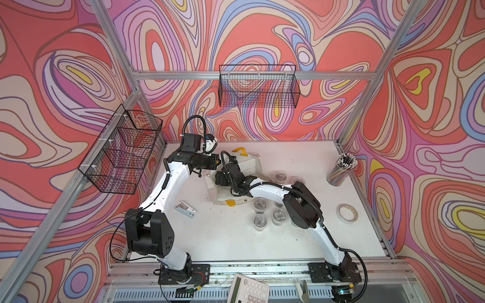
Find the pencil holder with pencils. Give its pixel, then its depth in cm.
(345, 161), 92.5 cm
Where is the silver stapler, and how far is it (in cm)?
(184, 208), 90.5 cm
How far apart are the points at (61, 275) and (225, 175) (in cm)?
59.2
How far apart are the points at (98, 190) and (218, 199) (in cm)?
44.9
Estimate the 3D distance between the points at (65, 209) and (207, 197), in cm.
53.7
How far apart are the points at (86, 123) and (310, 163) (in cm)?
107.2
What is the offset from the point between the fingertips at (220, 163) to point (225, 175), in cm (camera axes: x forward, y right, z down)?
-7.2, 2.7, 4.8
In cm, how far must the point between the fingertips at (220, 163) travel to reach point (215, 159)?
10.9
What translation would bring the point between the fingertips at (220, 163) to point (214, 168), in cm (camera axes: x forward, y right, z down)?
-10.9, -1.1, 1.9
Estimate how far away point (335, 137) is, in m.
1.265
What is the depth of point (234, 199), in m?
0.852
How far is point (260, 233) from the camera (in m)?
0.857
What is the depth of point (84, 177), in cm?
60.8
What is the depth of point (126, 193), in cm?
69.4
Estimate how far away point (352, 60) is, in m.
0.871
